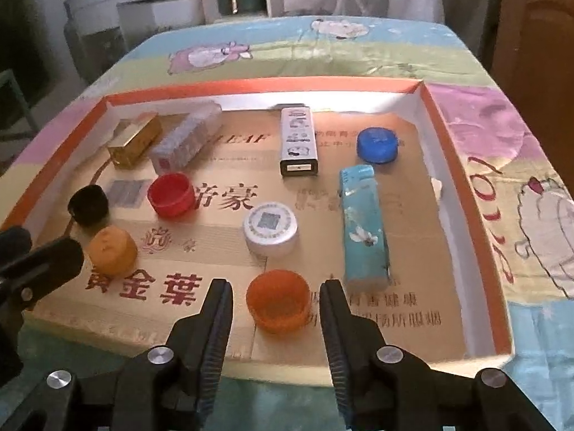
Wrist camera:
Estimate the width of the orange cap at 277,295: is it above 0.06 m?
=> No
Is the orange cap at 277,295 to the left or right of the blue cap at 376,143 in the image?
=> Left
Hey, in this wrist-cam shot, is the orange cap at 277,295 down or up from the blue cap at 376,143?
=> Down
